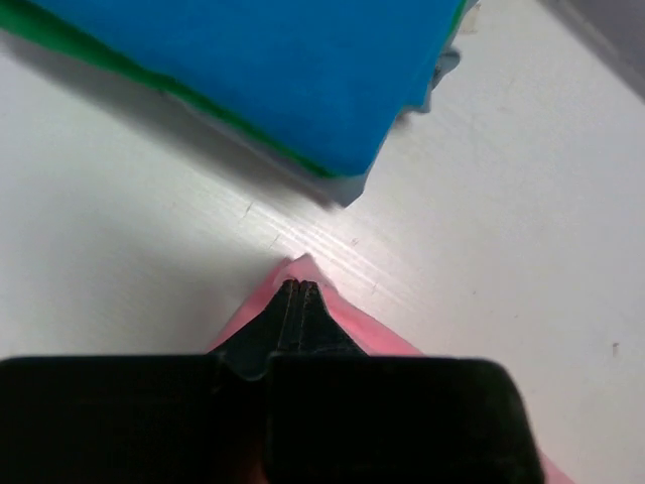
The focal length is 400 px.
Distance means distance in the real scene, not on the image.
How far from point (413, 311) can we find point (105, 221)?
197 mm

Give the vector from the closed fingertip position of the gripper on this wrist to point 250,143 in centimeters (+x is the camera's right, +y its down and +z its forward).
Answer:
(-2.8, -7.0, 5.5)

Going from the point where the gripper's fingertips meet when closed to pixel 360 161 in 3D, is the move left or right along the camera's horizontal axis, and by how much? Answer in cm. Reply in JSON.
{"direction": "right", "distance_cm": 2.2}

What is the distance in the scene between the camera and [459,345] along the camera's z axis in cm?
26.7

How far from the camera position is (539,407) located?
0.28 m

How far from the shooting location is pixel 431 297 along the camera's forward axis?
264 mm

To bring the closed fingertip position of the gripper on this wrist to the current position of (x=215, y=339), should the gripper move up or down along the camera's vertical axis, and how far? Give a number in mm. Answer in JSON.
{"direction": "down", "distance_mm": 39}

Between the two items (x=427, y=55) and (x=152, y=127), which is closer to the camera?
(x=427, y=55)

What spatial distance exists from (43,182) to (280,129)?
15.4 cm

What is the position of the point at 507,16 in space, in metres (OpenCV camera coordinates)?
(0.136, -0.161, 0.276)

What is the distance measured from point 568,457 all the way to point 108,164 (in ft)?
1.20

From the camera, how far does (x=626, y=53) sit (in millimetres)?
295

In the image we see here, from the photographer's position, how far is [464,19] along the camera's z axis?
0.27 meters

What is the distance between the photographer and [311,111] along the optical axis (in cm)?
14.3

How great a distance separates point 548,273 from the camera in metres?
0.28

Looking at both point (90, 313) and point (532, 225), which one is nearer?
point (90, 313)

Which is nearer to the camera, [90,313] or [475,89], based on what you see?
[90,313]

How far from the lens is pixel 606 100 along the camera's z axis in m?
0.29

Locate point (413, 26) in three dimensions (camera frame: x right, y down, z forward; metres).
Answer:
(0.035, -0.078, 0.141)

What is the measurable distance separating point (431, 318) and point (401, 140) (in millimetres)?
119

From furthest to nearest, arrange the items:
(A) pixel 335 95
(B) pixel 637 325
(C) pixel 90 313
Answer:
1. (B) pixel 637 325
2. (C) pixel 90 313
3. (A) pixel 335 95

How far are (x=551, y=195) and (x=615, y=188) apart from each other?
57 mm

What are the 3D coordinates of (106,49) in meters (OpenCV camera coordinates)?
(-0.090, -0.085, 0.170)

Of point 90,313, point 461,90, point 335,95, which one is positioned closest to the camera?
point 335,95

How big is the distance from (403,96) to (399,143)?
12.0 centimetres

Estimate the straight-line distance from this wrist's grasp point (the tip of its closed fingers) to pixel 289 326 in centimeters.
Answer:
5.2

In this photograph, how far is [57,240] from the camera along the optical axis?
0.722 feet
